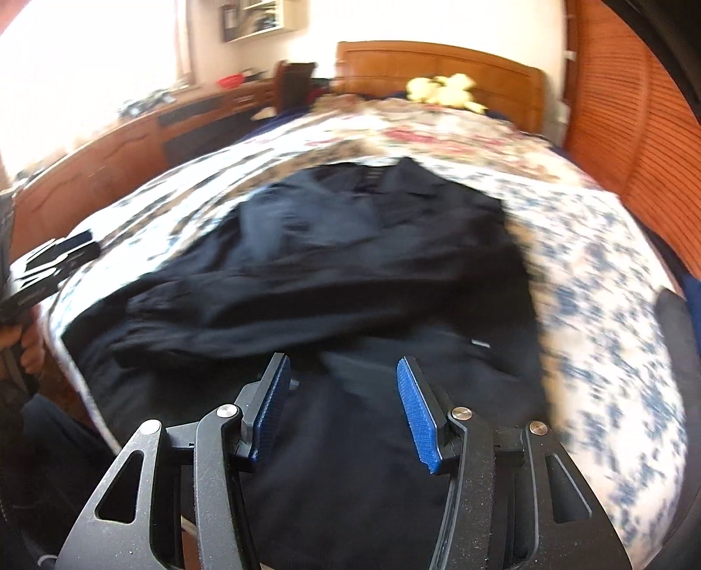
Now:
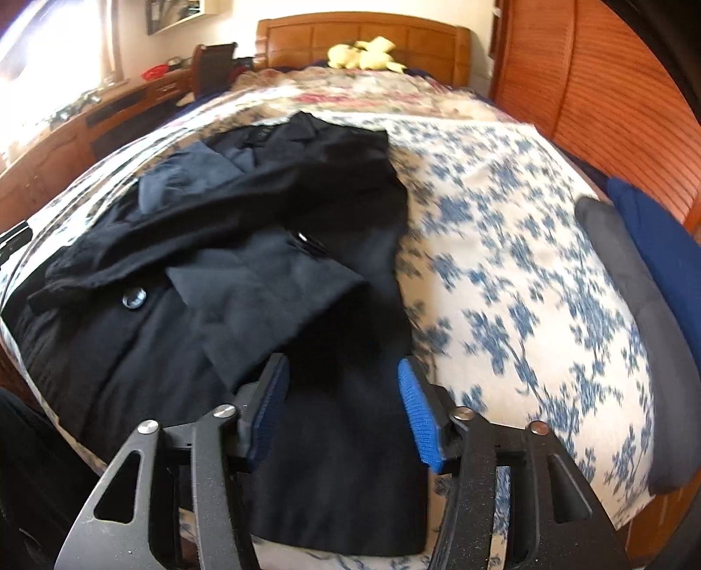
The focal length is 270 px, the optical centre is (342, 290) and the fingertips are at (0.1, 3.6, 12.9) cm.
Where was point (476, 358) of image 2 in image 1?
[585, 453]
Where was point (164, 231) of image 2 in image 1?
[308, 301]
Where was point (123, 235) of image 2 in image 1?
[250, 295]
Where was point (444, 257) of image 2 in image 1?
[563, 355]
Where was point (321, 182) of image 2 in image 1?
[472, 268]
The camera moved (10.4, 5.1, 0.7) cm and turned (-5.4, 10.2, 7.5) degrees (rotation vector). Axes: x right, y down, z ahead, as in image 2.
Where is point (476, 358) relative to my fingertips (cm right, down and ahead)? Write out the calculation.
Same point in image 1: (585, 453)
Lens distortion: too large to triangulate
Estimated depth ~ 16.3 cm
Right of the camera ~ 9.1 cm
Down from the camera ~ 4.6 cm
From the fingertips = (right, down, depth) - fingertips = (9.1, 4.6, 16.3) - (0.1, 3.6, 12.9) = (9.0, 1.0, 3.4) cm
Between the fingers? no
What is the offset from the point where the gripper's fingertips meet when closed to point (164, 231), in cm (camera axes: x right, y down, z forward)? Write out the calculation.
Same point in image 1: (308, 301)
Lens distortion: too large to triangulate
Estimated depth ~ 21.0 cm
Right of the camera ~ -16.8 cm
Down from the camera ~ -5.5 cm
From the fingertips = (right, down, depth) - fingertips = (-16.8, -5.5, 21.0) - (0.1, 3.6, 12.9) = (-16.9, -9.1, 8.1) cm
Between the fingers? no
